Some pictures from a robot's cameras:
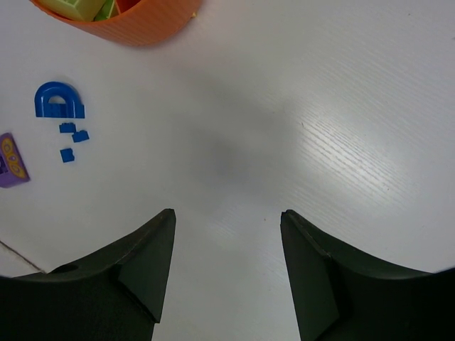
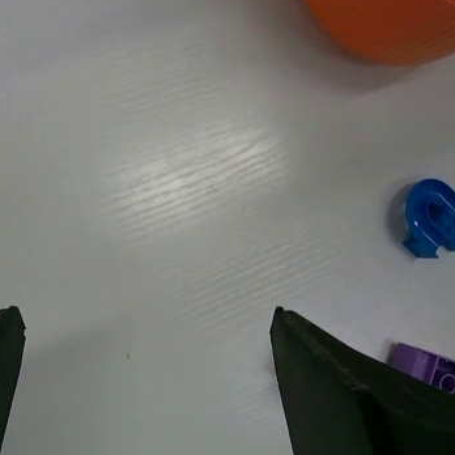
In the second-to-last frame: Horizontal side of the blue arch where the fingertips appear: right
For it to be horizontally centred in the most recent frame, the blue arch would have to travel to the left.
